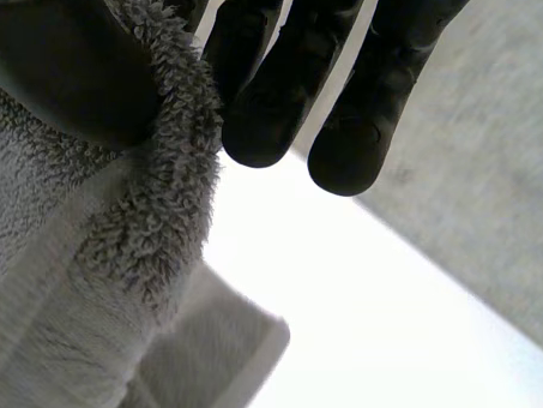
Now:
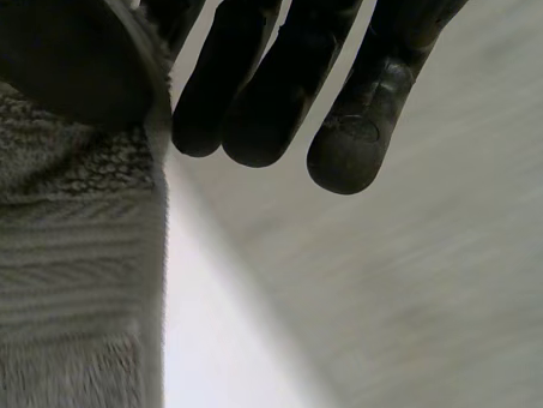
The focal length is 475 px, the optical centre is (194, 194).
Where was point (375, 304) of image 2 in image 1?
[523, 217]
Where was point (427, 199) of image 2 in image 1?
out of view
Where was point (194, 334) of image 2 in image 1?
[369, 275]
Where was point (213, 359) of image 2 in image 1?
[392, 291]
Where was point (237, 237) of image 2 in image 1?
[375, 195]
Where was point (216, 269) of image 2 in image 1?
[366, 225]
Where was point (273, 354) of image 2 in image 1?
[440, 284]
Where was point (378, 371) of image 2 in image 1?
out of view
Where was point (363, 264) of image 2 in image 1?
[500, 185]
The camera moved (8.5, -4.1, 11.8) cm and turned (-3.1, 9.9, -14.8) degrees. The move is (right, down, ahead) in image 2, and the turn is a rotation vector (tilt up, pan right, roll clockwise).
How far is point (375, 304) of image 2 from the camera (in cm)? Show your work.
Match in image 1: (523, 217)
Lens distortion: small
Without the rotation = (523, 217) rotated by (3.1, -9.9, 14.8) degrees = (402, 256)
Shift in y = 256 - 304 = -48 px
Pixels from centre = 256 - 194 = 62 px
Depth = (focal length · move down - pixels from centre · move ahead) / shift = (475 · (-4.1) - 62 · 11.8) / (-48) = (-1947.5 - 731.6) / (-48) = -2679.1 / (-48) = 55.8 cm
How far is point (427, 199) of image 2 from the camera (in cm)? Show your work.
Match in image 1: out of view, so can't triangulate
Depth ≈ 51.8 cm
